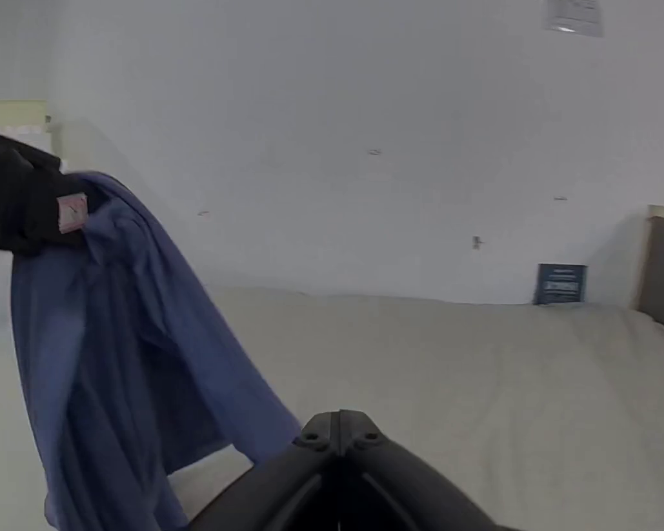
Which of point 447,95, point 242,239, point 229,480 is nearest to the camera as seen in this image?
point 229,480

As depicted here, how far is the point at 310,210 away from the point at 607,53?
116.2cm

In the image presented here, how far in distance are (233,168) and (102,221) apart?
1.141 m

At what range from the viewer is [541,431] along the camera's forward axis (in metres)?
0.494

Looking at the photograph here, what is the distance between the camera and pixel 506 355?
74.7cm

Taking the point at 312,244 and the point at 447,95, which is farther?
the point at 312,244

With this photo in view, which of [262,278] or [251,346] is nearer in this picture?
[251,346]

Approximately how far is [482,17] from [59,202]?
4.058 ft

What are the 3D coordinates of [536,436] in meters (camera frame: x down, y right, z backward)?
(0.274, 0.326, -0.485)

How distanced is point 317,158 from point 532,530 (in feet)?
3.707

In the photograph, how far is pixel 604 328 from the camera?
0.799 meters

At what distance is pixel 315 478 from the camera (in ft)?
0.252

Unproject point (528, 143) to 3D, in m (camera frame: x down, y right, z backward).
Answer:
(-0.382, 0.613, -0.998)

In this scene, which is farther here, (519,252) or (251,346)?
(519,252)

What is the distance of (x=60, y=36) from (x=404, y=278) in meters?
2.086

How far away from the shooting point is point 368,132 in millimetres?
1118

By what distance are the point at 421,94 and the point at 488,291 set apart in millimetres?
676

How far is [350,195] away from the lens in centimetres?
118.5

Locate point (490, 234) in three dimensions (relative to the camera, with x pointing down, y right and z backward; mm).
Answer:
(-99, 506, -1102)

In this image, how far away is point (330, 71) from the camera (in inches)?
43.14

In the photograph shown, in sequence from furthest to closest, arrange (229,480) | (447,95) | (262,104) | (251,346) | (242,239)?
(242,239) → (262,104) → (447,95) → (251,346) → (229,480)

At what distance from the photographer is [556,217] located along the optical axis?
1031mm

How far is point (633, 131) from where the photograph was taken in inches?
34.69
